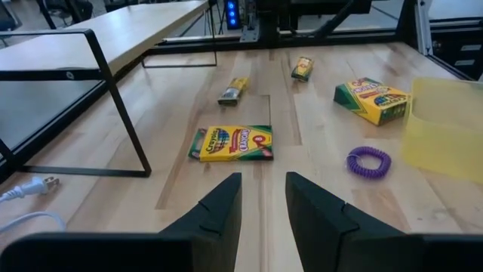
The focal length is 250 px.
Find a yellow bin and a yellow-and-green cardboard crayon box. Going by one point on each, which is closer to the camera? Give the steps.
Yellow bin: at (443, 131), depth ≈ 25.0 cm
Yellow-and-green cardboard crayon box: at (376, 101), depth ≈ 37.2 cm
Compare the depths: 25.0 < 37.2
Answer: yellow bin
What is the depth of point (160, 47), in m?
0.73
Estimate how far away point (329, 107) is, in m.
0.42
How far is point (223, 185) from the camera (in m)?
0.09
